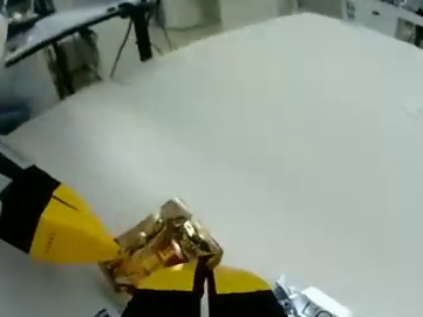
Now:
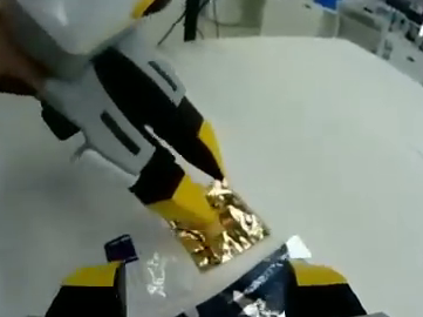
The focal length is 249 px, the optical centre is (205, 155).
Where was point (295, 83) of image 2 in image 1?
[258, 77]
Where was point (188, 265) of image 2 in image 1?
out of view
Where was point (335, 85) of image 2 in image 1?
[303, 65]
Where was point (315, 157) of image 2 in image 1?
[294, 161]
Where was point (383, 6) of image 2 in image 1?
out of view
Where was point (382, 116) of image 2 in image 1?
[362, 86]
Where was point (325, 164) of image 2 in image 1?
[306, 167]
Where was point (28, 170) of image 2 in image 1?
[2, 252]
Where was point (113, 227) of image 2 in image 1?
[86, 299]
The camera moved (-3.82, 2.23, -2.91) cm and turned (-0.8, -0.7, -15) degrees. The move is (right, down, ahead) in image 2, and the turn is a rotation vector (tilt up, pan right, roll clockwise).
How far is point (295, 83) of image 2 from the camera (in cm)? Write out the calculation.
Match in image 1: (258, 77)
Lens distortion: too large to triangulate
Depth ~ 39.5 cm
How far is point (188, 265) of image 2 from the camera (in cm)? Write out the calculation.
Match in image 1: out of view, so can't triangulate
Depth ~ 16.0 cm
